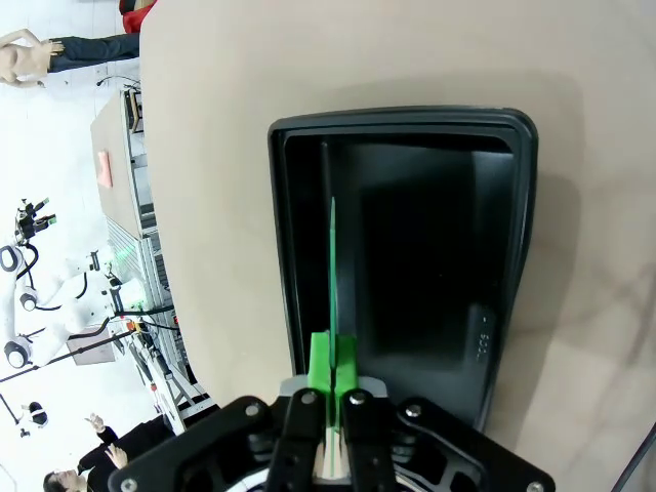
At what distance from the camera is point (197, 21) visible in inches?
11.11

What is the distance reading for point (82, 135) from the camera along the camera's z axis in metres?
2.267

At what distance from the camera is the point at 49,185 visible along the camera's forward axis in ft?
7.065

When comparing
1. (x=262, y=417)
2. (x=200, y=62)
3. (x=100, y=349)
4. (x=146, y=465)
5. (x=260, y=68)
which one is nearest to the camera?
(x=146, y=465)

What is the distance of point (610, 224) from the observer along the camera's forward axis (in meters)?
0.104

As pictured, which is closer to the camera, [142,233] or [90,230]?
[142,233]

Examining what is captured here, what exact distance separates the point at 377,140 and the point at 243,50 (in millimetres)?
147

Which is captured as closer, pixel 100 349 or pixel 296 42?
pixel 296 42

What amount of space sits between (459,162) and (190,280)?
1.299 feet

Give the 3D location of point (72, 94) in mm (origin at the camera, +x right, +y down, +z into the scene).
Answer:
(-1956, -1235, 2122)

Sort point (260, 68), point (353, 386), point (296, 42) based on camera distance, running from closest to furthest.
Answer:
point (353, 386) → point (296, 42) → point (260, 68)

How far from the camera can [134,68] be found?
2.418 m

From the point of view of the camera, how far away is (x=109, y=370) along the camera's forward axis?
97.47 inches

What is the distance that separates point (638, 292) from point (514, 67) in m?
0.097

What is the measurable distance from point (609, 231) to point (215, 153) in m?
0.299

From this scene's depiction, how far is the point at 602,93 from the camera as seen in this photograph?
92 mm

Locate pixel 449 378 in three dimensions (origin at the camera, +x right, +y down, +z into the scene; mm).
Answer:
(63, 64, 177)

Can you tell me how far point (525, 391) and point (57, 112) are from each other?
3093 mm

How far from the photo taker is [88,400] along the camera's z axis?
2363 millimetres

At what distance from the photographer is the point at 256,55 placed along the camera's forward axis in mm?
228

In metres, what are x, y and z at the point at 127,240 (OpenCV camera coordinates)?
(-0.921, -0.073, 1.514)

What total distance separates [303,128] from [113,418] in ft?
10.829

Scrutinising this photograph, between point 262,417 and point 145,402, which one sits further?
point 145,402
